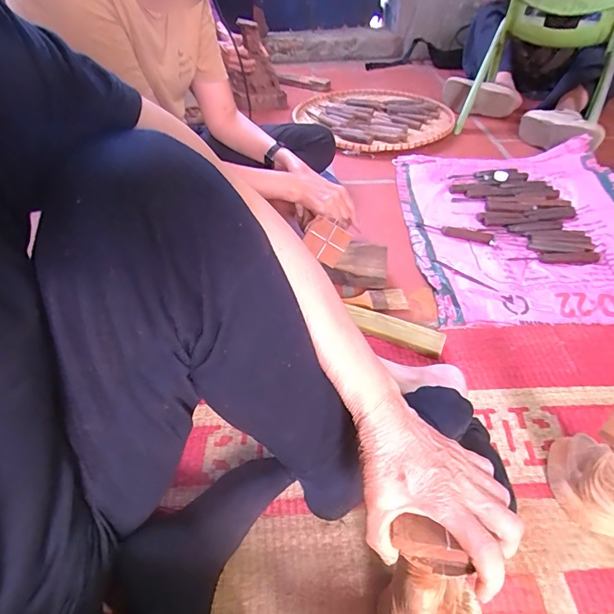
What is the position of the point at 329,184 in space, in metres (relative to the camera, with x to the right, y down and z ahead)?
(0.043, -0.230, 0.767)

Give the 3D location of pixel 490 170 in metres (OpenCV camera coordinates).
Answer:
(0.458, -0.339, 1.021)

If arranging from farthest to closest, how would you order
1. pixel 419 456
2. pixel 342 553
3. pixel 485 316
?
pixel 485 316 → pixel 342 553 → pixel 419 456

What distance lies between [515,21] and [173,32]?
83.1 centimetres

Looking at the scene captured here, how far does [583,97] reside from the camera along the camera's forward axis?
3.551 feet

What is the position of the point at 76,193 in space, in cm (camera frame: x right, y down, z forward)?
(-10.9, -5.3, 19.3)

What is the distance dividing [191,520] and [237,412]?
0.219 metres

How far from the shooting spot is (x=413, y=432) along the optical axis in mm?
328

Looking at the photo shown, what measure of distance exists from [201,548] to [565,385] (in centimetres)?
52.9

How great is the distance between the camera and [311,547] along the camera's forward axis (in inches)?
18.22

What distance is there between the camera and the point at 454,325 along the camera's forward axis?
0.690 metres

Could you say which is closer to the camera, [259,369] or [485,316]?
[259,369]

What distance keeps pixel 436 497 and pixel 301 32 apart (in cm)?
194.9

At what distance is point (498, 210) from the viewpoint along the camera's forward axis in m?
0.913

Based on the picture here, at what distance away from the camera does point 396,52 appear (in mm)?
1641

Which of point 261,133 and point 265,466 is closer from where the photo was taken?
point 265,466

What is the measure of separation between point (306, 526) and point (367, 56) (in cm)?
173.5

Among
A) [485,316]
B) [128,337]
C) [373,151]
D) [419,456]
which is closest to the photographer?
[128,337]

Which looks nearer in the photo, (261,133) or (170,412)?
(170,412)

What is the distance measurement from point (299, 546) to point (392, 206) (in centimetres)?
75.2

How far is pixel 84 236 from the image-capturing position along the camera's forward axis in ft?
0.663

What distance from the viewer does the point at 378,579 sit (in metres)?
0.439

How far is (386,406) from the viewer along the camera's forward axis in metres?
0.330
